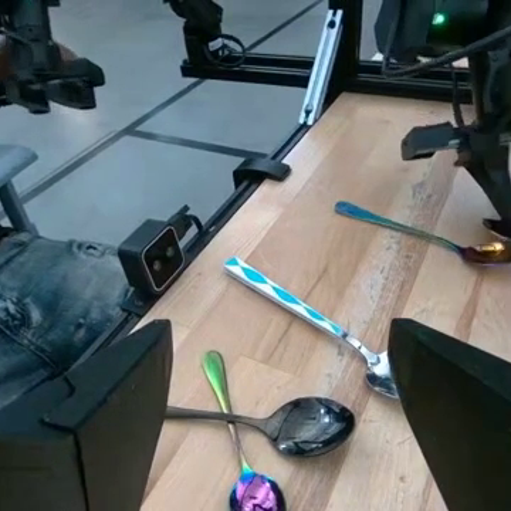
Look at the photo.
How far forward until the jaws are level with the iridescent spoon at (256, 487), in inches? 3.8
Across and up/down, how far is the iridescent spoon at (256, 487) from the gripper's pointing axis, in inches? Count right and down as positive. 0.1, 6.0
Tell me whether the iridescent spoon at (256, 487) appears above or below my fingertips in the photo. below
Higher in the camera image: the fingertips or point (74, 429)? the fingertips
